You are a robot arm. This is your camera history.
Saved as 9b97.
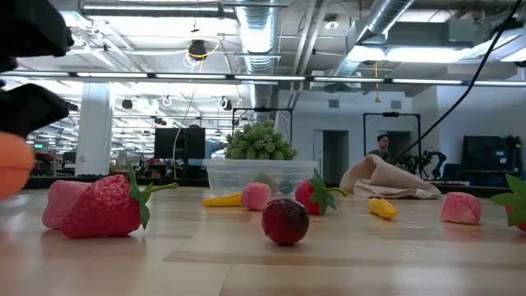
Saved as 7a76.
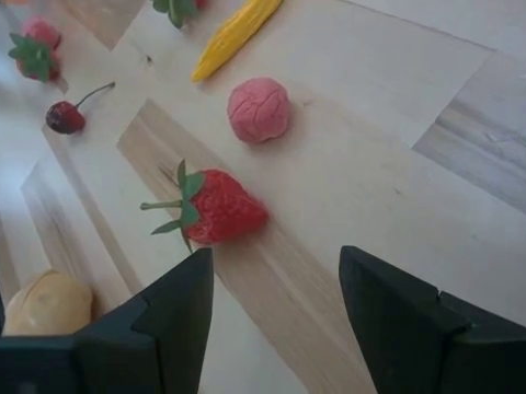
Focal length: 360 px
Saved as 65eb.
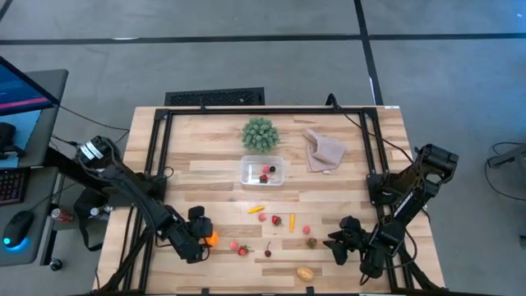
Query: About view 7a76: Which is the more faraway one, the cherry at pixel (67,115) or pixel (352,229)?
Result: cherry at pixel (67,115)
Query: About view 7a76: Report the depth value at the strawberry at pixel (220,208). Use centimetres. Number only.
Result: 13.9
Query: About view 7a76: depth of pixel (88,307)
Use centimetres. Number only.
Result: 18.2
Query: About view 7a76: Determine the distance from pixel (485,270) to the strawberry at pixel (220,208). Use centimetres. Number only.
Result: 9.1
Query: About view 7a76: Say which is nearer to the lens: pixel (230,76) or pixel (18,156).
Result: pixel (230,76)
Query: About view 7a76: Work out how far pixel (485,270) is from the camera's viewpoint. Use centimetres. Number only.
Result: 11.1
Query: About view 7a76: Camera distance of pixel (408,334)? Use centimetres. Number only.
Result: 7.1
